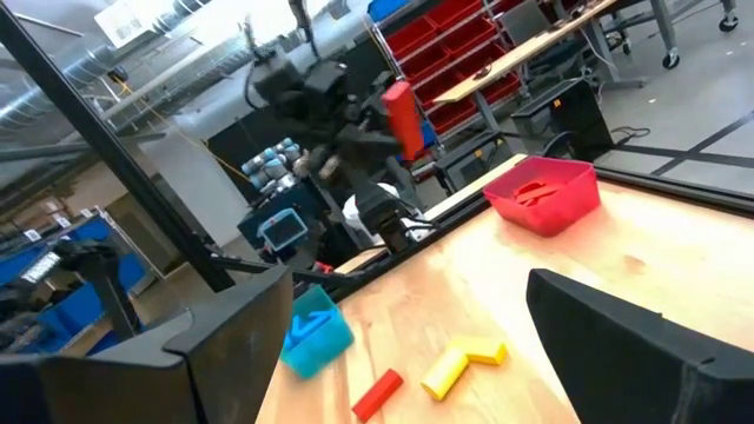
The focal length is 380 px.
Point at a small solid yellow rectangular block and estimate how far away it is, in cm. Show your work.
Position in the image: (449, 366)
Opposite edges: (428, 394), (460, 351)
Size in the image = sqrt((460 - 428)^2 + (394 - 351)^2) = 54 px
Real size: about 6.5 cm
Depth = focal length * real size / size in the image = 380 * 6.5 / 54 = 45.7 cm
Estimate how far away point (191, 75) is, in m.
4.485
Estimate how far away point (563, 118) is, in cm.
250.8
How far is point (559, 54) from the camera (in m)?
3.697
